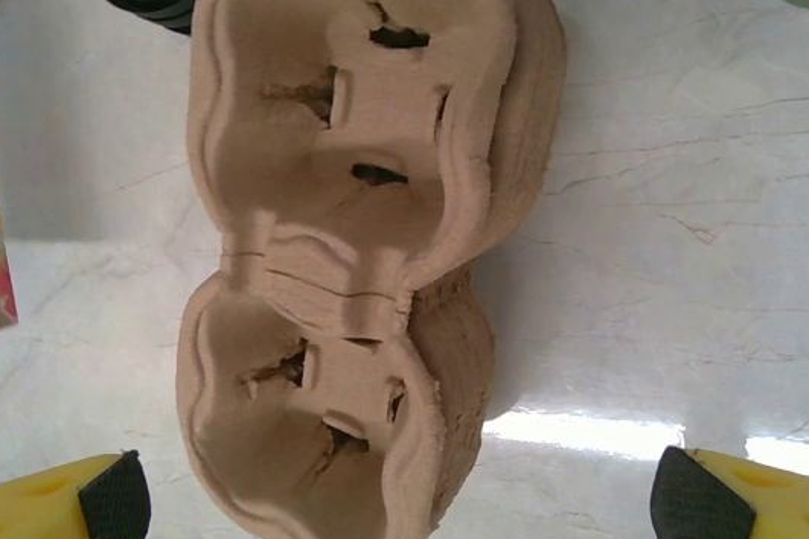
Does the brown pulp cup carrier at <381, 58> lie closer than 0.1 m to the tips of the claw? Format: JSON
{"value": false}
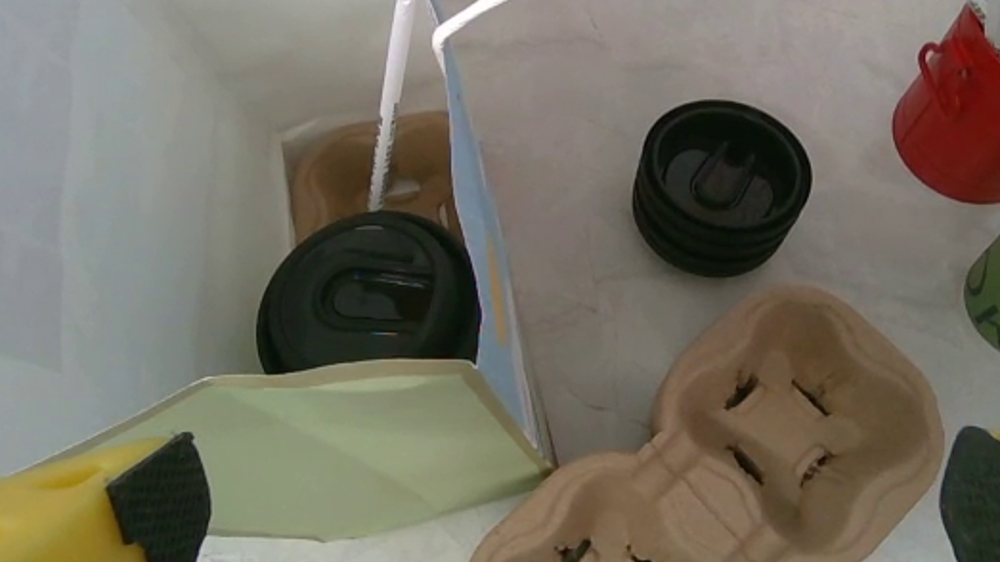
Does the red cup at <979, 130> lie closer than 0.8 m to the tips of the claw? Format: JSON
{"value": true}
